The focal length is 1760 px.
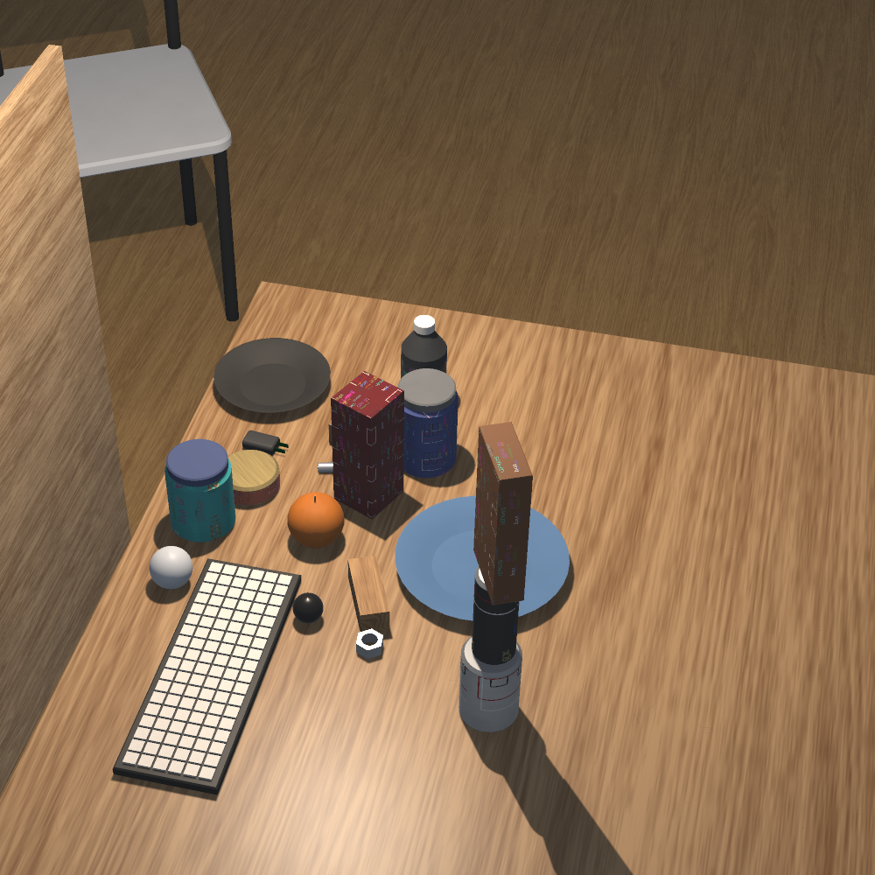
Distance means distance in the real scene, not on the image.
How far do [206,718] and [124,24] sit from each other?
10.081 feet

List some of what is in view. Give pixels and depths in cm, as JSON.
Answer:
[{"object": "can", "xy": [493, 626], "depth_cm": 204.0}, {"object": "jar", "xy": [430, 423], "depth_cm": 241.4}]

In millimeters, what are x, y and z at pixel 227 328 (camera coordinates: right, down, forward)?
(-456, -236, 3806)

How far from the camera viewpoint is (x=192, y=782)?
207.4 cm

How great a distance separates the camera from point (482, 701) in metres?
2.113

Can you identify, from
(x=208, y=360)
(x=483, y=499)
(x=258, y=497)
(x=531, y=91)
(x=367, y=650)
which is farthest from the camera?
(x=531, y=91)

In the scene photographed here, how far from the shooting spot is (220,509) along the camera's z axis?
7.727ft

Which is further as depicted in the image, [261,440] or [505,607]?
[261,440]

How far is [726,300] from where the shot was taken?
3910 millimetres

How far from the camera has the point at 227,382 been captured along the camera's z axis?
103.06 inches

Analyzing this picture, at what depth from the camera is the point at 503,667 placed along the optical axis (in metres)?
2.089

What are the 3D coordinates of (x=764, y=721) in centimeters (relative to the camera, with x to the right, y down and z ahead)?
(40.4, 35.1, 217.5)

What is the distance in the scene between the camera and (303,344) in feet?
8.770

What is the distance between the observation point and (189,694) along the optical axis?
2.170 meters

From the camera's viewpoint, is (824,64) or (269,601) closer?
(269,601)

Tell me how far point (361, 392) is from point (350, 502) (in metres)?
0.179

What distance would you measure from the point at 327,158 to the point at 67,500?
1.595 metres

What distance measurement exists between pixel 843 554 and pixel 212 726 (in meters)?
0.887
